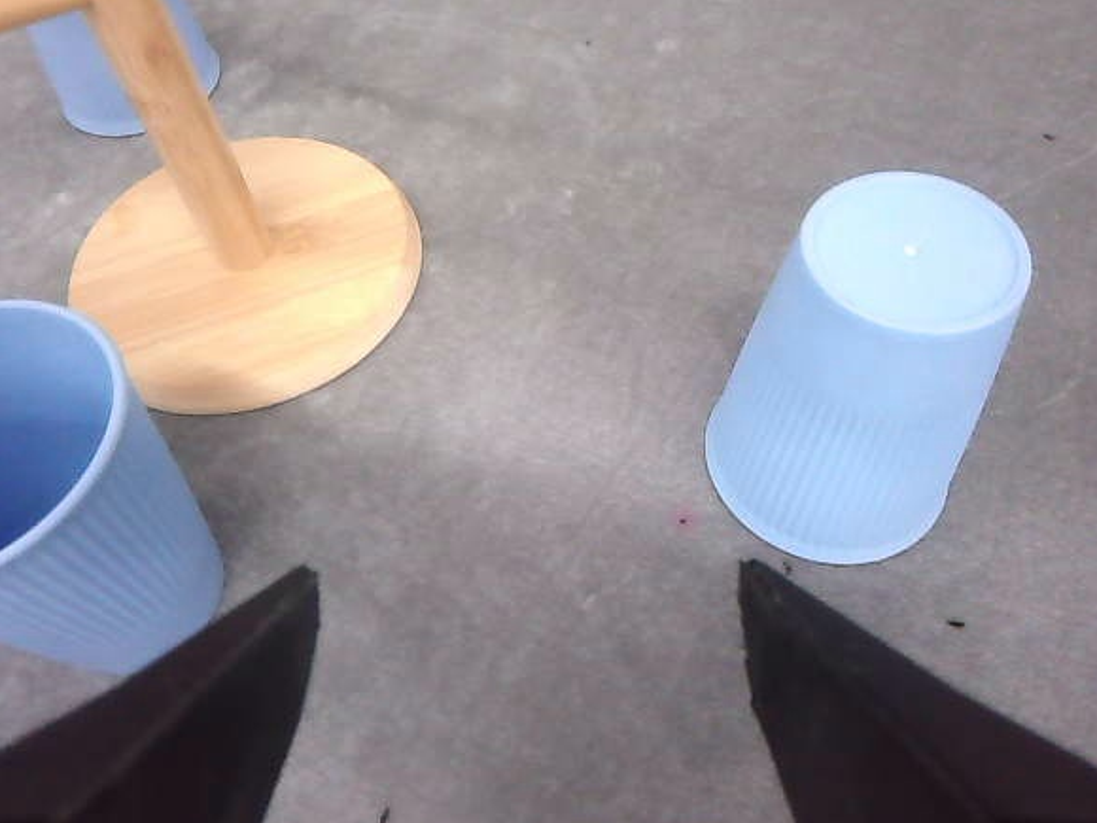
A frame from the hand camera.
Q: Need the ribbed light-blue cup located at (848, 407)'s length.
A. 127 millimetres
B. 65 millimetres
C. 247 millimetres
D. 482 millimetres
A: A.
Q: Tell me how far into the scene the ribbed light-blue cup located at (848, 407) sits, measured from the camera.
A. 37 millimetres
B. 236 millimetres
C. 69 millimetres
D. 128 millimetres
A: B.
